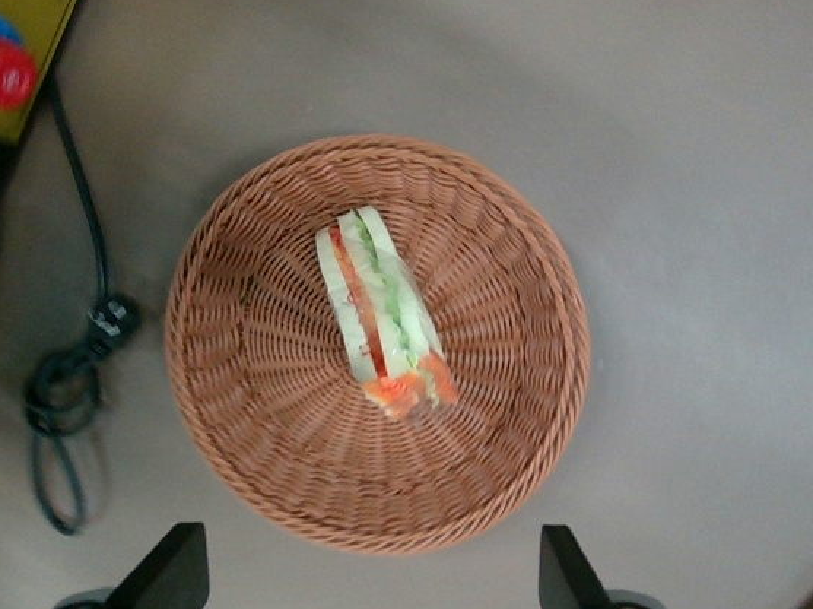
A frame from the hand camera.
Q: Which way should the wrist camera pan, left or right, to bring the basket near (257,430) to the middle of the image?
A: left
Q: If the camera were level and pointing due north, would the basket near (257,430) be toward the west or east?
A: west
